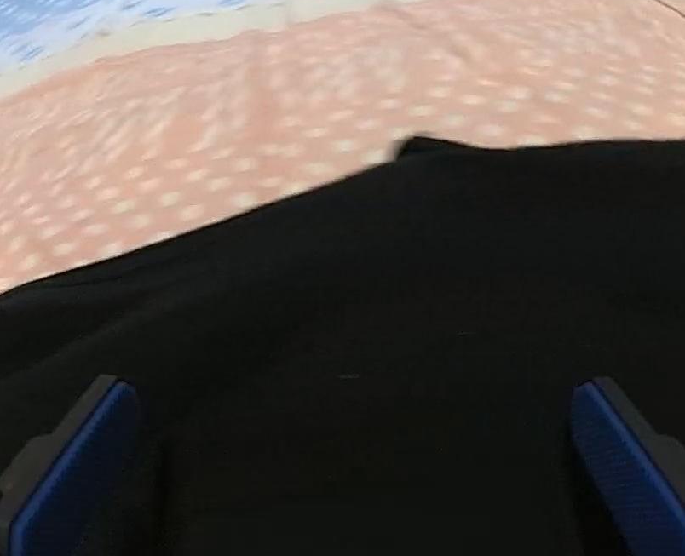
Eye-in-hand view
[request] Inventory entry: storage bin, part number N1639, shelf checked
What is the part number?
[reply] N1639
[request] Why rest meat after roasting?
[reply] Resting lets the juices settle back through the meat, so less runs out when it is cut.
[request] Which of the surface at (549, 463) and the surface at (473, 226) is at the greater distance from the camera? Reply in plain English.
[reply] Looking at the surface at (549, 463) and the surface at (473, 226), the one further back is the surface at (473, 226).
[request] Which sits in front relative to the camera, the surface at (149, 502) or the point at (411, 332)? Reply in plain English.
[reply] Of the point at (411, 332) and the surface at (149, 502), the one nearer the lens is the surface at (149, 502).
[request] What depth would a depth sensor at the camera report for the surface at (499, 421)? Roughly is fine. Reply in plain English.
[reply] The surface at (499, 421) sits 11 cm from the camera.
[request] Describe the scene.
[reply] A large piece of black fabric fills most of the view, lying over a peach-pink cloth with pale dots. A patch of blue and white pattern with a cream border shows at the top left. Two blue-padded gripper fingers reach in from the lower corners.
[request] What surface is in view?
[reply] It is a surface covered in peach-pink fabric with pale dots.
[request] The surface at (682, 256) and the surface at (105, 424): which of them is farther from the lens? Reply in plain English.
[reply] In this photo, of the surface at (682, 256) and the surface at (105, 424), the more distant one is the surface at (682, 256).
